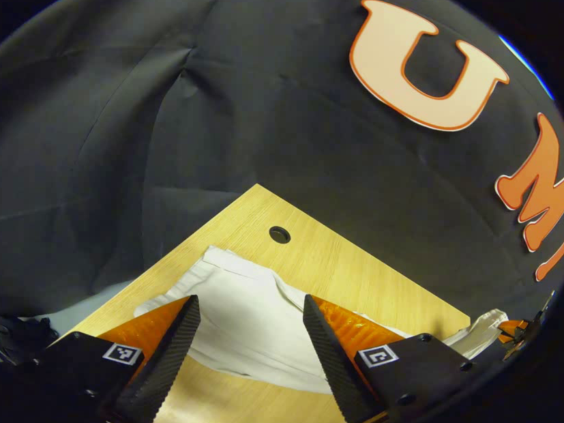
the wooden table at column 335, row 266 further than 100cm from cam
True or false? false
the point at column 376, row 93 further than 20cm from cam
True or false? true
the point at column 284, row 69 further than 60cm from cam
True or false? false
the point at column 211, row 284 further than 70cm from cam
True or false? false
the point at column 286, row 241 further than 120cm from cam
True or false? false
